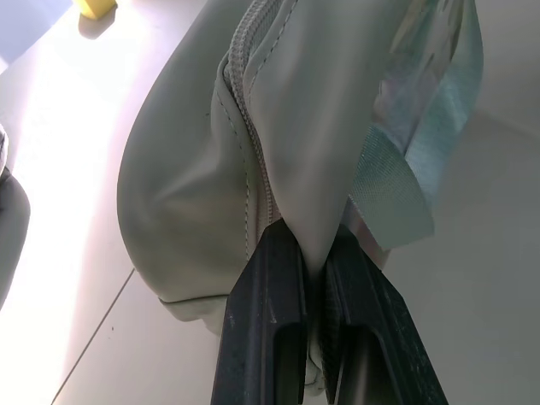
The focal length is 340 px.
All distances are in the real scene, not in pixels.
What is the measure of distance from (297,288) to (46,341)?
0.249 metres

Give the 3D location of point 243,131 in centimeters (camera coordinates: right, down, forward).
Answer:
(-0.7, -2.0, 9.3)

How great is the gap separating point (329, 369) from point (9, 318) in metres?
0.284

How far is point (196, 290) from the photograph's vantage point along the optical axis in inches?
5.12

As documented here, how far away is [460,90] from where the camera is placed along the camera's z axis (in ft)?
0.589

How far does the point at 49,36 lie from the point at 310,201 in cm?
61.0

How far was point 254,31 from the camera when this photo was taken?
0.090 m

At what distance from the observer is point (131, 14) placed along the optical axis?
1.598 feet

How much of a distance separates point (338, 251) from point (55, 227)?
0.304m

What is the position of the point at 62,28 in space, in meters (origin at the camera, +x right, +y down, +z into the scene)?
(-0.317, -0.267, 0.513)

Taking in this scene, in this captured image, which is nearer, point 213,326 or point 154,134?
point 154,134

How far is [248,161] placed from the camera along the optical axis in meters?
0.095

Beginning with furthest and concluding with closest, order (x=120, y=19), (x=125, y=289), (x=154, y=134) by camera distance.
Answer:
(x=120, y=19) > (x=125, y=289) > (x=154, y=134)

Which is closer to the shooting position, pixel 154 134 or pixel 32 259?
pixel 154 134

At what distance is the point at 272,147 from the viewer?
0.260 ft

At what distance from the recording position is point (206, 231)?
110mm

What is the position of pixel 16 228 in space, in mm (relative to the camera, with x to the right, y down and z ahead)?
(-231, 24, 304)

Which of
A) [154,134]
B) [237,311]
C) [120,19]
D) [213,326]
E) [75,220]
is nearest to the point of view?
[237,311]

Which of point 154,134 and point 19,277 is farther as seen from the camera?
point 19,277

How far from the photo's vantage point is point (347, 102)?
0.074 m

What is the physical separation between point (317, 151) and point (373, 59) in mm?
25

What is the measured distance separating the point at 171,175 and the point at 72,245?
8.73 inches

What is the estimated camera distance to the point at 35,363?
22.6cm
